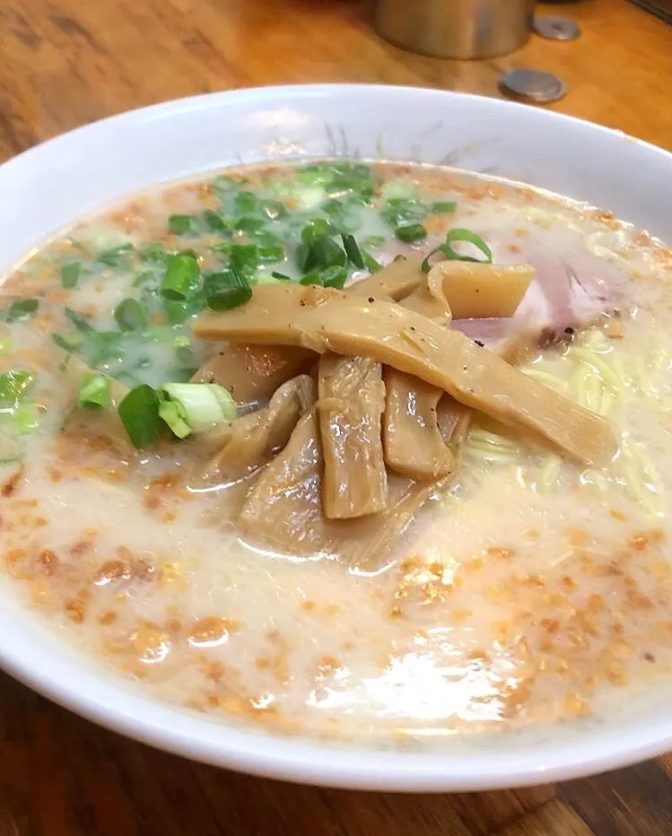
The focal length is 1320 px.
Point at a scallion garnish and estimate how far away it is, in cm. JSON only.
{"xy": [201, 404], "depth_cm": 32.1}
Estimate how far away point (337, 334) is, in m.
0.315
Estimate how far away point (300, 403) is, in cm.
32.1
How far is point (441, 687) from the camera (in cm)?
28.4
